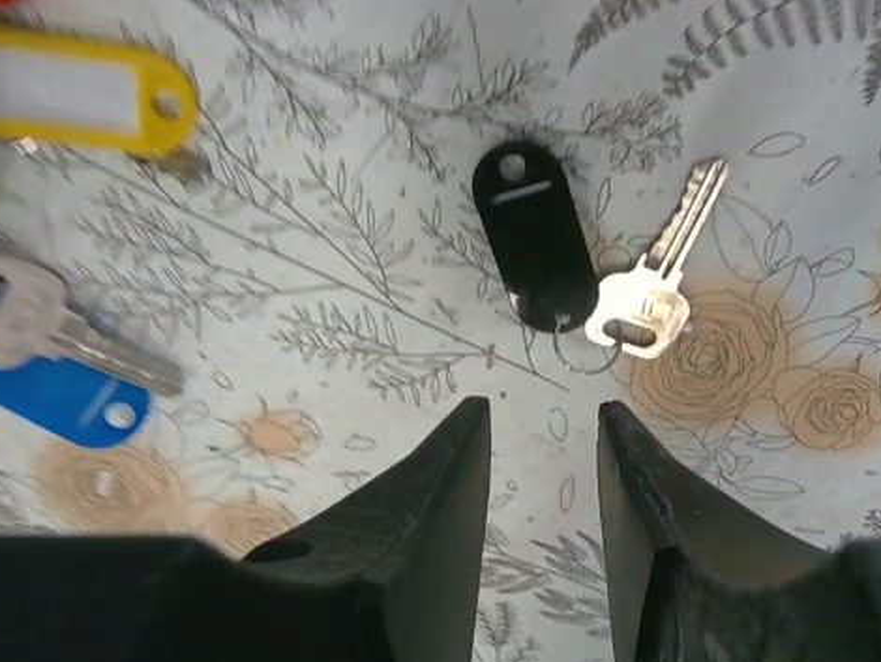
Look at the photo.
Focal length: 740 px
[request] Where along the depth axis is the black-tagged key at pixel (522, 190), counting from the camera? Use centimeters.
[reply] Somewhere near 16.6 centimeters.
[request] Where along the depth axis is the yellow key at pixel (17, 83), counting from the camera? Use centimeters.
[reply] Somewhere near 15.5 centimeters.
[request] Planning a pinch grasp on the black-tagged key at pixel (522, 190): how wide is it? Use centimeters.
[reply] The black-tagged key at pixel (522, 190): about 2.0 centimeters.
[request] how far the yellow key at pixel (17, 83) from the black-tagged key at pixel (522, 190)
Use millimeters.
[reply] My estimate is 110 millimeters.
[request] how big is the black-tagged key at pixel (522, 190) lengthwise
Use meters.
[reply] Probably 0.048 meters.
